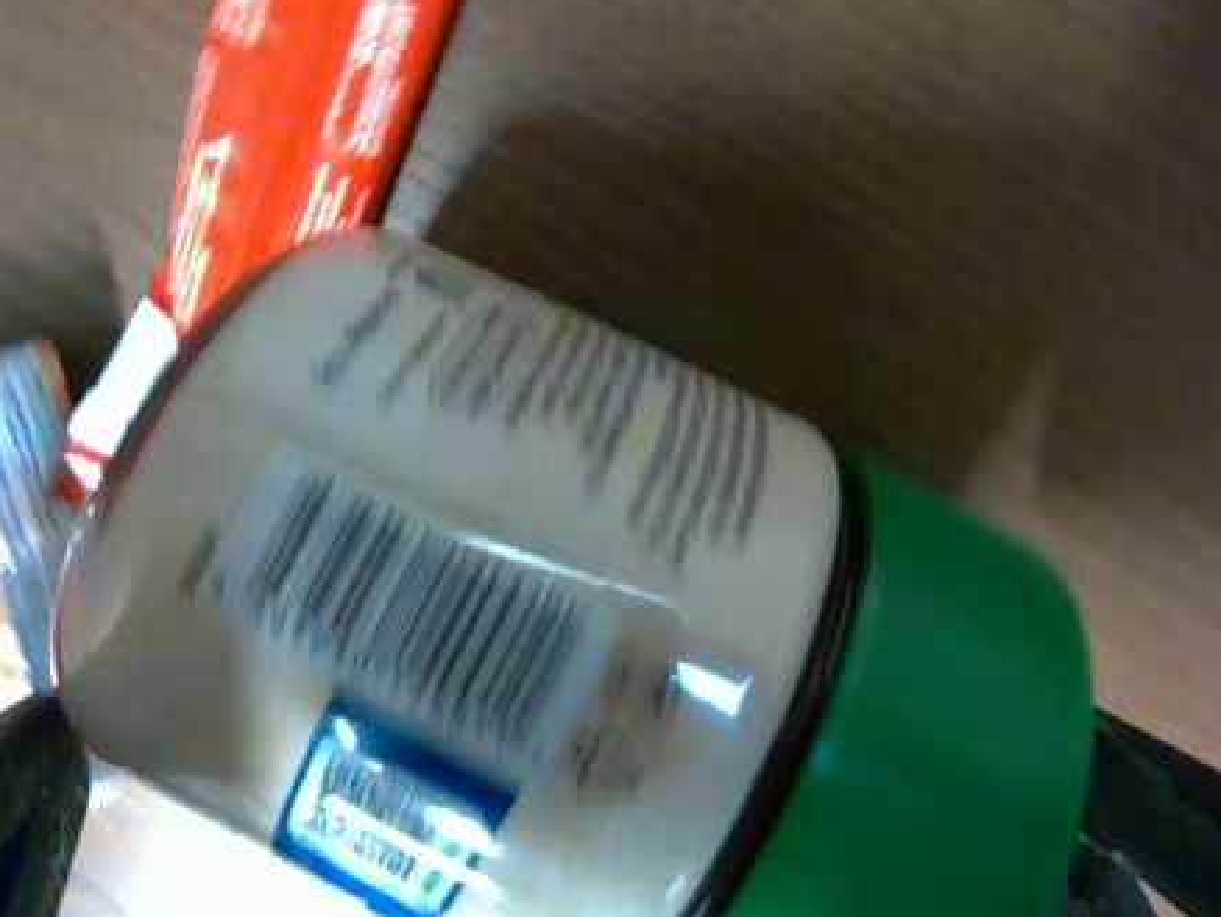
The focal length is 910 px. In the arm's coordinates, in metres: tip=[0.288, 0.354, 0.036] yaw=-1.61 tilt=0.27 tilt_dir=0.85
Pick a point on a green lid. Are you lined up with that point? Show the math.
Green lid: at (926, 831)
Where the gripper would land: (522, 768)
Error right in the image ≈ 0.036 m
Error up in the image ≈ 0.011 m, after correcting for the viewing angle (in raw pixels, the point is below the landing spot)
Image right, in the arm's axes = (cos(yaw), sin(yaw)) = (cos(-1.61), sin(-1.61)) = (-0.039, -0.999)
Image up, in the arm's axes = (-sin(yaw), cos(yaw)) = (0.999, -0.039)
Move = error right * image right + error up * image up = 0.036 * (-0.039, -0.999) + 0.011 * (0.999, -0.039) = (0.010, -0.036) m
Target = tip + move = (0.288, 0.354) + (0.010, -0.036) = (0.298, 0.318) m
Distance to move = sqrt(0.010^2 + (-0.036)^2) = 0.037 m
Lined up (within 0.02 m)? 0.037 >= 0.02, so no
